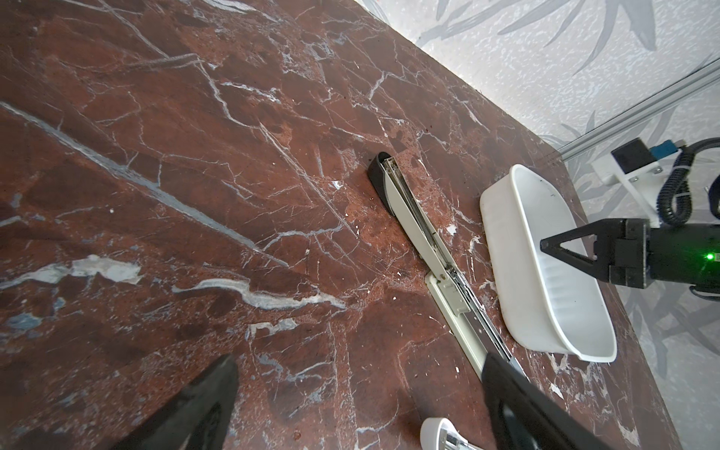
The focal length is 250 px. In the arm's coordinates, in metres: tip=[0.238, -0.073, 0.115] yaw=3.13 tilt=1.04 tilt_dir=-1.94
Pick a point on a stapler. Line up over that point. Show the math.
Stapler: at (416, 230)
Spot straight below the gripper: (276, 367)
Gap right in the image ≈ 0.126 m
Gap up in the image ≈ 0.119 m
Image right, in the arm's axes = (cos(yaw), sin(yaw)) = (cos(3.13), sin(3.13)) = (-1.000, 0.012)
Image up, in the arm's axes = (-sin(yaw), cos(yaw)) = (-0.012, -1.000)
Move = gap right × image right + gap up × image up = 0.126 × (-1.000, 0.012) + 0.119 × (-0.012, -1.000) = (-0.127, -0.117) m
Target = tip + move = (0.238, -0.073) + (-0.127, -0.117) = (0.111, -0.190) m
Length of the move = √((-0.127)² + (-0.117)²) = 0.173 m
Lined up before moving (within 0.02 m)? 0.173 ≥ 0.02, so no
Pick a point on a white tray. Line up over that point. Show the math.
White tray: at (506, 241)
Spot straight below the gripper: (276, 367)
Gap right in the image ≈ 0.275 m
Gap up in the image ≈ 0.135 m
Image right, in the arm's axes = (cos(yaw), sin(yaw)) = (cos(3.13), sin(3.13)) = (-1.000, 0.012)
Image up, in the arm's axes = (-sin(yaw), cos(yaw)) = (-0.012, -1.000)
Move = gap right × image right + gap up × image up = 0.275 × (-1.000, 0.012) + 0.135 × (-0.012, -1.000) = (-0.277, -0.132) m
Target = tip + move = (0.238, -0.073) + (-0.277, -0.132) = (-0.039, -0.205) m
Length of the move = √((-0.277)² + (-0.132)²) = 0.307 m
Lined up before moving (within 0.02 m)? 0.307 ≥ 0.02, so no
